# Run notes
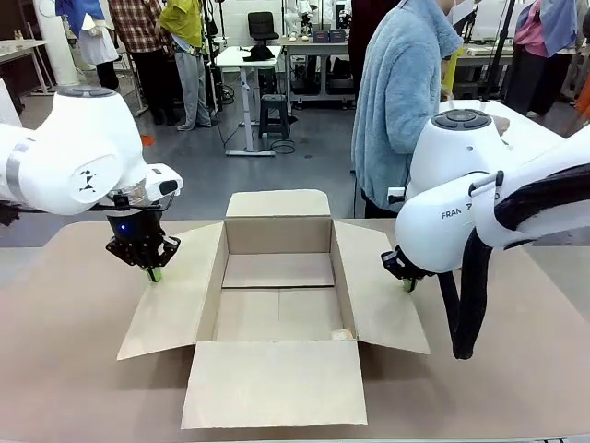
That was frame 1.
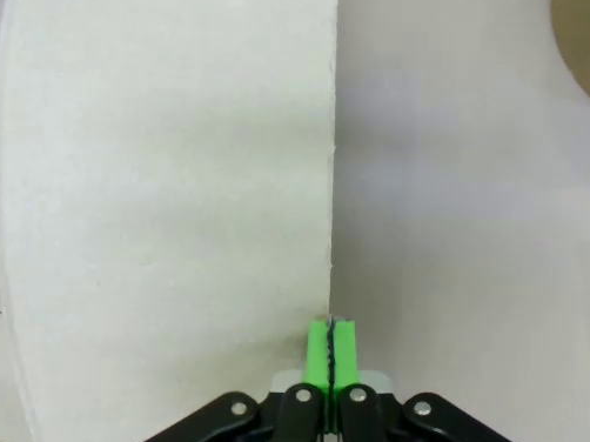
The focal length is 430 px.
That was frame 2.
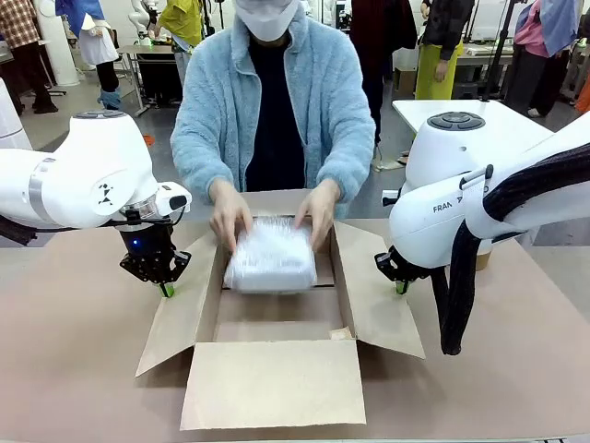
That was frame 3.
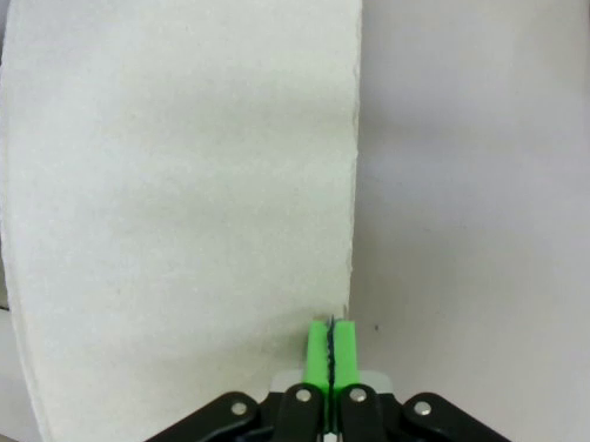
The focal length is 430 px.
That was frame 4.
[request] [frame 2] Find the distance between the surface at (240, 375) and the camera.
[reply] Approximately 13.8 centimeters.
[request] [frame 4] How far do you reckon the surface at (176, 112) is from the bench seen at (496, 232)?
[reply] About 16.8 centimeters.
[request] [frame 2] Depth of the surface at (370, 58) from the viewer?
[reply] The camera is 20.8 centimeters from the surface at (370, 58).
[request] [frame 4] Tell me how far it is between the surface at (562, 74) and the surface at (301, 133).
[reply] Just about 16.3 centimeters.
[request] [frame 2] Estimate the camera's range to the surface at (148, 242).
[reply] The camera is 12.6 centimeters from the surface at (148, 242).
